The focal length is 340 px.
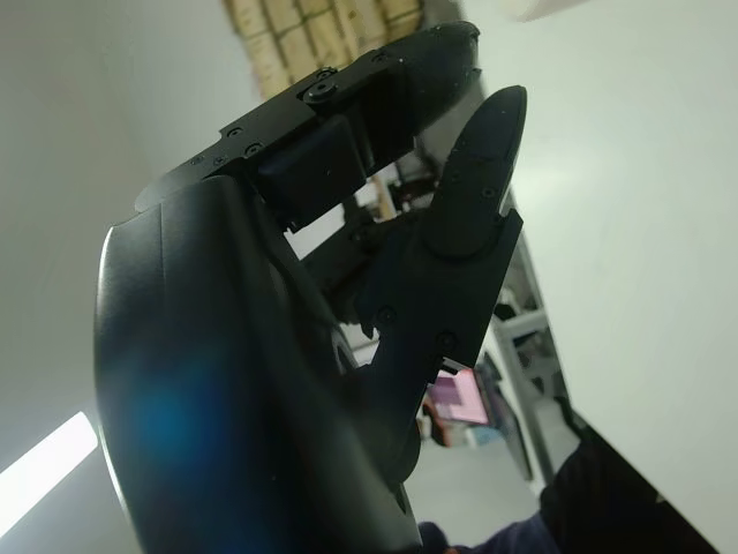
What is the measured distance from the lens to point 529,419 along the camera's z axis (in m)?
1.085

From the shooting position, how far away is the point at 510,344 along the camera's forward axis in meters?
1.094

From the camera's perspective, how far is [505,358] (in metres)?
1.094

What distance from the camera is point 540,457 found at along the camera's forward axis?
1.085 meters
